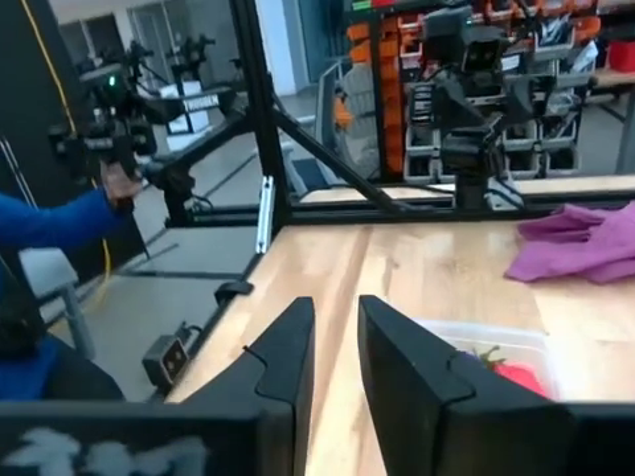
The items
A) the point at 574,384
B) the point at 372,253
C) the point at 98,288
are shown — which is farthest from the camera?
the point at 98,288

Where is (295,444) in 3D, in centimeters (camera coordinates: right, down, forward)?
(-0.3, 3.2, 6.6)

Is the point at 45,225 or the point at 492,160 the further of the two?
the point at 45,225

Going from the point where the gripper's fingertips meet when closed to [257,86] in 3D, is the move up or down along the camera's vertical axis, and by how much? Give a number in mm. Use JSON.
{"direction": "up", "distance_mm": 283}

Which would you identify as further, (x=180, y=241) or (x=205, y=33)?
(x=205, y=33)

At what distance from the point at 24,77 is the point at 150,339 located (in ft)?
4.879

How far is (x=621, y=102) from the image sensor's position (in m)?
3.800

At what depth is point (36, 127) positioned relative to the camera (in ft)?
7.096

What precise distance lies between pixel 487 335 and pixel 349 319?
182 mm

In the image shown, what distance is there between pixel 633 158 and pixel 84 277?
325.2 centimetres

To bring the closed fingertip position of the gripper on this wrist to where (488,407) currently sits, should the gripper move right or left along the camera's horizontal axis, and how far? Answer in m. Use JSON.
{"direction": "right", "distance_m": 0.018}

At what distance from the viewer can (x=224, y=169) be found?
3.647m

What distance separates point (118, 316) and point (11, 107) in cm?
118.7

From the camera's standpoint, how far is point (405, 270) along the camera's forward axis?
0.668 meters

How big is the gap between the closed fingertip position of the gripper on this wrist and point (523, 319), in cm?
50.0

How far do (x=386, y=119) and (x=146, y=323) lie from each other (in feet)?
5.885

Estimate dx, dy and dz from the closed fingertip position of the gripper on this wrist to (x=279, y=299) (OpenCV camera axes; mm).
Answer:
(-61, 73, 533)

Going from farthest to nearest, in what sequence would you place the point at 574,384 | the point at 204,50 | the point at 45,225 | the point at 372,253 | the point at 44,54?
the point at 204,50 > the point at 44,54 > the point at 45,225 > the point at 372,253 > the point at 574,384

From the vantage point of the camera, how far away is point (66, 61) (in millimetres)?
2219

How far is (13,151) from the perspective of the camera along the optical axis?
82.22 inches

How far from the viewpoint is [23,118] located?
2.111m

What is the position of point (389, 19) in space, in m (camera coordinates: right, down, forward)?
(0.384, -1.174, 2.320)

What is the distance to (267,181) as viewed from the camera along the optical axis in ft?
2.683

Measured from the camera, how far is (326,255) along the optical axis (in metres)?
0.744

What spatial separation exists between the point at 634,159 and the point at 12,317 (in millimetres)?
3025

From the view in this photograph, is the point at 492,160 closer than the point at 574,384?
No

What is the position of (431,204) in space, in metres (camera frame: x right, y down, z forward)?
(0.219, -0.065, 0.838)
